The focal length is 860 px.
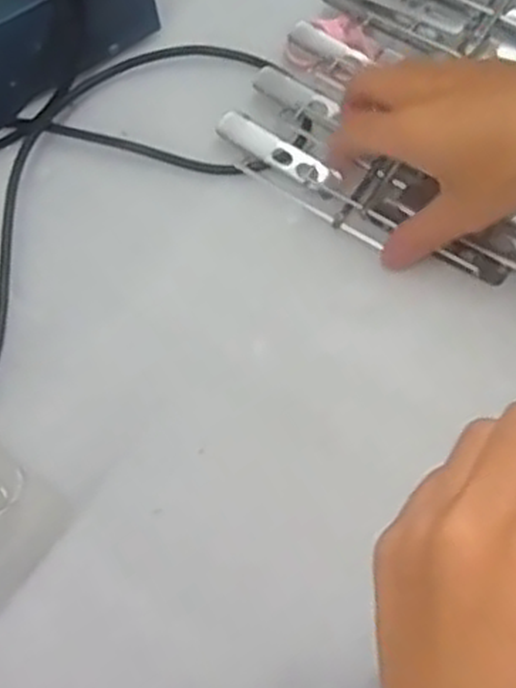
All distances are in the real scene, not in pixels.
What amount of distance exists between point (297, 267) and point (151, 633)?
0.192 metres

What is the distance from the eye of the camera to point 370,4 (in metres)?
0.502

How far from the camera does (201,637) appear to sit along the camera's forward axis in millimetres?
394

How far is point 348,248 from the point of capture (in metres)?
0.454

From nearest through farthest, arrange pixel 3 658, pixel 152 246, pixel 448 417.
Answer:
pixel 3 658, pixel 448 417, pixel 152 246

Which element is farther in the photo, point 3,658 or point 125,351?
point 125,351

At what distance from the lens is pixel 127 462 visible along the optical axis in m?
0.422

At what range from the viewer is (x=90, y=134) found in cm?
49.0

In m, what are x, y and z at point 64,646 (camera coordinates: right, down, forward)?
(-0.084, 0.129, 0.384)

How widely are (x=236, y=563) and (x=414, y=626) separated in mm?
177

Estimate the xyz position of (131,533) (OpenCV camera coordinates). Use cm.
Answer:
(-5.9, 8.7, 40.9)

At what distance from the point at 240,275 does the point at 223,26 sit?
0.168 metres

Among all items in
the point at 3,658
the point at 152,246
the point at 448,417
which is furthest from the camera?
the point at 152,246

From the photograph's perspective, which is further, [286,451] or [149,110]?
[149,110]

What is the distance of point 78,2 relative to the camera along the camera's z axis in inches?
18.09

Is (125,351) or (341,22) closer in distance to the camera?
(125,351)

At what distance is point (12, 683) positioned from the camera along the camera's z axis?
14.71 inches

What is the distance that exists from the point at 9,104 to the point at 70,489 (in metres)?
0.232

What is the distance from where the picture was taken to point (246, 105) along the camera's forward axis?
0.485 metres

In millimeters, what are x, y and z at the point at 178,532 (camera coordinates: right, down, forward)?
(-38, 87, 411)

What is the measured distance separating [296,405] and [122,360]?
3.62 inches

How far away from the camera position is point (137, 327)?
450 mm
